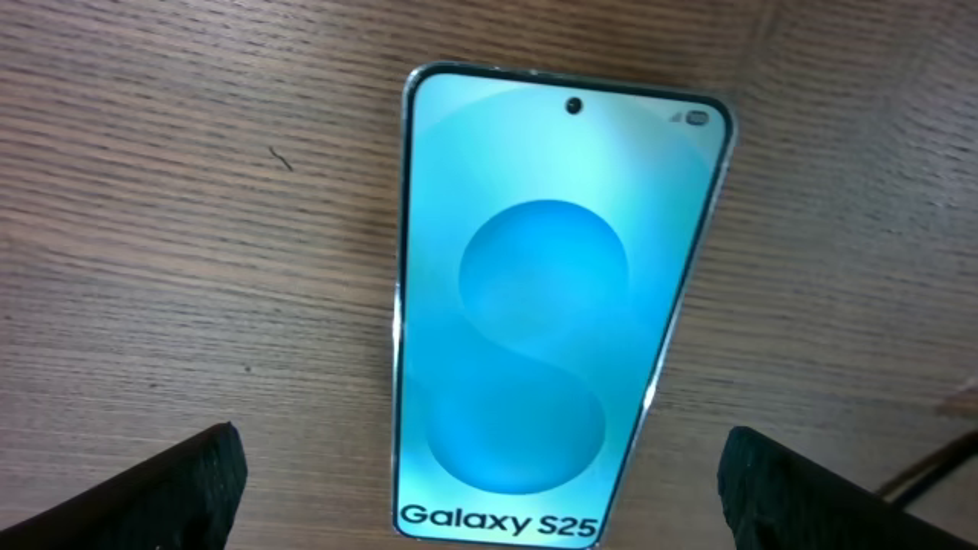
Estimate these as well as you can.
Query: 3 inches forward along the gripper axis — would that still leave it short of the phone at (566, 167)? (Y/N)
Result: N.
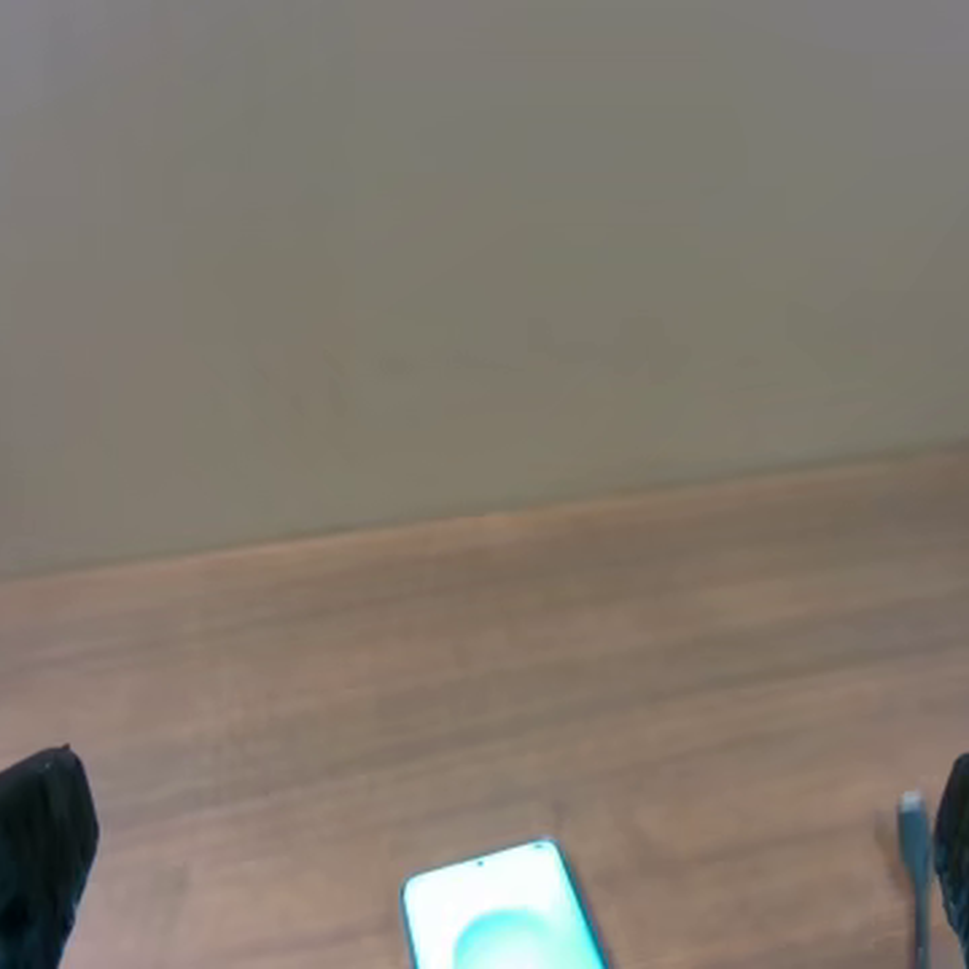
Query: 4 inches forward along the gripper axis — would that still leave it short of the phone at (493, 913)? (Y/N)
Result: Y.
